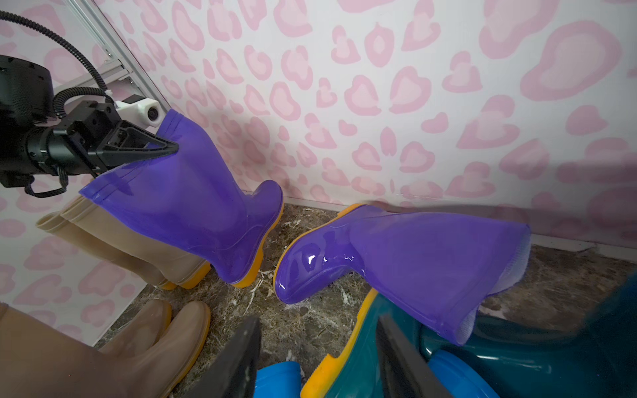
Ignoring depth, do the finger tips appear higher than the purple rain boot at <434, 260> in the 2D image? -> No.
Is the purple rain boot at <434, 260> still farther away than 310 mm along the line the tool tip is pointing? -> No
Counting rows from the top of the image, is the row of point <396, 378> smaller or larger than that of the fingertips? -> The row number is larger for point <396, 378>.
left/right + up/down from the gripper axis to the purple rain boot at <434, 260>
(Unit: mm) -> Aligning the claw with the purple rain boot at <434, 260> in the gripper's own frame takes 133 mm to the right and 82 mm down.
